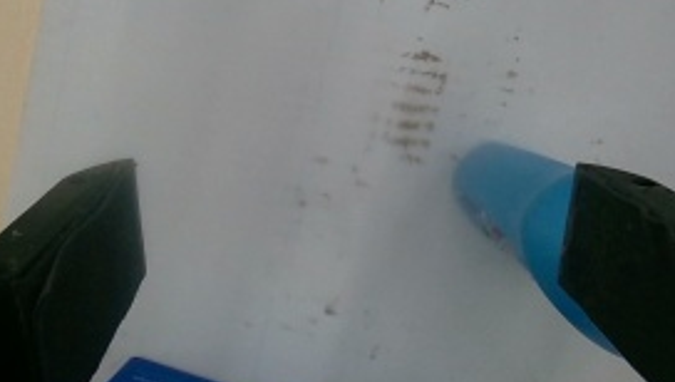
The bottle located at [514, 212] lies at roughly 0.23 m from the camera.
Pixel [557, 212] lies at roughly 0.20 m from the camera.
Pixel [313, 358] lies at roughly 0.38 m from the camera.
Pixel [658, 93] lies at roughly 0.34 m from the camera.
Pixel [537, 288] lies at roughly 0.37 m from the camera.
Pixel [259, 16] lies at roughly 0.35 m from the camera.
